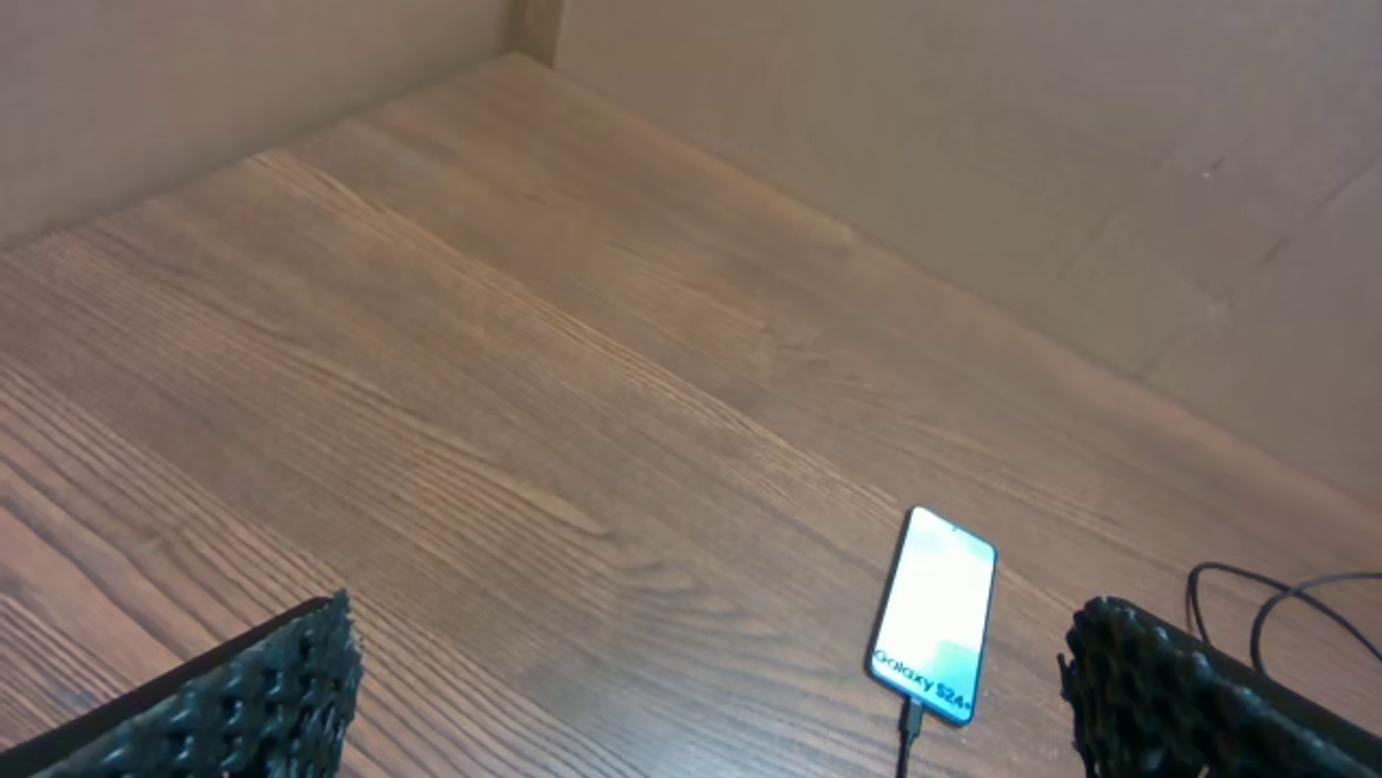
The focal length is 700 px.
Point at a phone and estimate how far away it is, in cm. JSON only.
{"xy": [933, 619], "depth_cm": 49.8}
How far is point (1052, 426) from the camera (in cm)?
70.5
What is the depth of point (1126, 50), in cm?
65.0
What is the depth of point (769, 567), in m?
0.495
